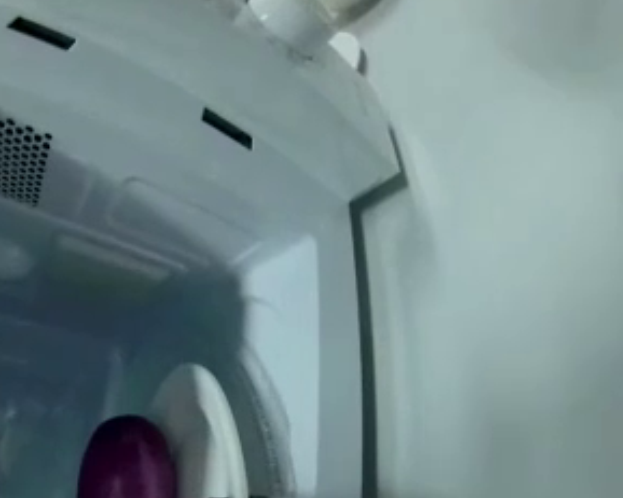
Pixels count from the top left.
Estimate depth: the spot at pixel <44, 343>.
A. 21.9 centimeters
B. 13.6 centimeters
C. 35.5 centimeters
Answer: A
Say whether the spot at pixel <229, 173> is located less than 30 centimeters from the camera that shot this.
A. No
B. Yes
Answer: B
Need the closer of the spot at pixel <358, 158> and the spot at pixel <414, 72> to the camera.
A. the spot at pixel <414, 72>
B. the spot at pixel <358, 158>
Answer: B
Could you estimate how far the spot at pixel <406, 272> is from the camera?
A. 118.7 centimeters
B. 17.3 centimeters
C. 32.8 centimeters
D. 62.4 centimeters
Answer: B
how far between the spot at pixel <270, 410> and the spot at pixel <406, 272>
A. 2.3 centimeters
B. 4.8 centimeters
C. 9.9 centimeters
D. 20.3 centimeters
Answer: C
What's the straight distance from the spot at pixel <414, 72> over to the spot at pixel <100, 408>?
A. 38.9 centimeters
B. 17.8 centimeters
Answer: A
